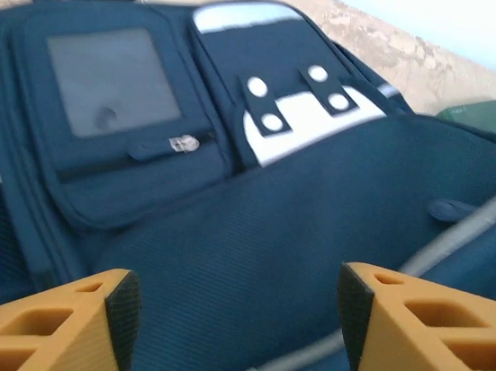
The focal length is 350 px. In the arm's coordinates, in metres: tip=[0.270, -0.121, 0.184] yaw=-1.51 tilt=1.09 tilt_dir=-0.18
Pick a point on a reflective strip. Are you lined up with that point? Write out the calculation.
Reflective strip: at (273, 13)
Where the gripper would land if lowered straight down: (129, 343)
Error right in the image ≈ 0.079 m
Error up in the image ≈ 0.285 m
Image right, in the arm's axes = (cos(yaw), sin(yaw)) = (cos(-1.51), sin(-1.51)) = (0.061, -0.998)
Image up, in the arm's axes = (-sin(yaw), cos(yaw)) = (0.998, 0.061)
Move = error right × image right + error up × image up = 0.079 × (0.061, -0.998) + 0.285 × (0.998, 0.061) = (0.289, -0.061) m
Target = tip + move = (0.270, -0.121) + (0.289, -0.061) = (0.559, -0.182) m
Length of the move = √(0.289² + (-0.061)²) = 0.295 m
Lined up (within 0.02 m)? 0.295 ≥ 0.02, so no
